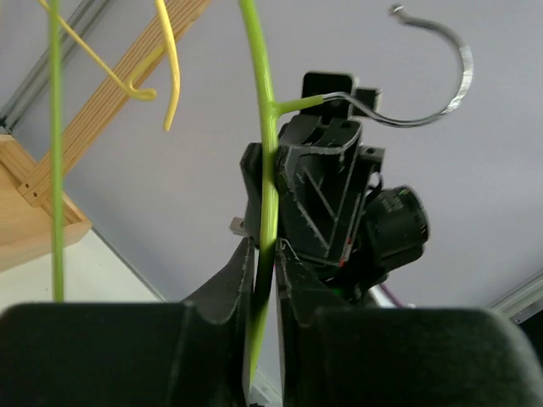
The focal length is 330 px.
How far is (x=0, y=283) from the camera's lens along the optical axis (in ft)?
1.555

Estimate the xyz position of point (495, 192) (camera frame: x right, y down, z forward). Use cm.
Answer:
(44.6, -2.9, 65.4)

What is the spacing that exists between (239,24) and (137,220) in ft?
1.557

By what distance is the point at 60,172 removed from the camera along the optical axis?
58.5cm

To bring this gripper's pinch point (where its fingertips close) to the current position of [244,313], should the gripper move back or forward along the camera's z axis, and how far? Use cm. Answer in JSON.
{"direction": "back", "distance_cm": 6.3}

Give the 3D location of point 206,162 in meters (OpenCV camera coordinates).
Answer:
(-0.142, -0.095, 0.712)

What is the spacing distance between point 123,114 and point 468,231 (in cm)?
77.1

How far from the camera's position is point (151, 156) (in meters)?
0.723

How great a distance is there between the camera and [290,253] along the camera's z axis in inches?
4.94

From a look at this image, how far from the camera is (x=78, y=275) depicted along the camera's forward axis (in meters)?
0.588

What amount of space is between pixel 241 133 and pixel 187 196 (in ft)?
0.599

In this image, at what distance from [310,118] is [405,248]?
14.8 centimetres

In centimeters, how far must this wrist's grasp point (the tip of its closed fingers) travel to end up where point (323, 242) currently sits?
4.5

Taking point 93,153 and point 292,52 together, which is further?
point 93,153

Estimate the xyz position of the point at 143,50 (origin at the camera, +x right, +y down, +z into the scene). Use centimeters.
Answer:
(-20.8, -25.2, 52.9)

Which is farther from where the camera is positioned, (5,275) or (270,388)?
(270,388)

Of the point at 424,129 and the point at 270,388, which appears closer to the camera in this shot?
the point at 424,129

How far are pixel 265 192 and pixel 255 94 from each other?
22.80 inches

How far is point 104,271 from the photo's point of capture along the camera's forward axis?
0.643 meters

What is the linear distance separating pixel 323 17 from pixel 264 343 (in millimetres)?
721

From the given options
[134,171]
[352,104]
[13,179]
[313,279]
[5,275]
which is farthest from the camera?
[134,171]

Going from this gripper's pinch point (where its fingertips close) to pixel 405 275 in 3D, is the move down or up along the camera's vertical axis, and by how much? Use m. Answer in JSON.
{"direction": "down", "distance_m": 0.129}

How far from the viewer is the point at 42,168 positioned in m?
0.597

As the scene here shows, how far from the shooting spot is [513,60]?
0.604 m

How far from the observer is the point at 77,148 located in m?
0.576

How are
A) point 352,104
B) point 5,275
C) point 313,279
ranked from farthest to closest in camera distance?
point 5,275 → point 352,104 → point 313,279

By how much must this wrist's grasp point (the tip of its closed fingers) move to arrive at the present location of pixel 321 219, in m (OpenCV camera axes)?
(0.031, -0.012, 0.047)
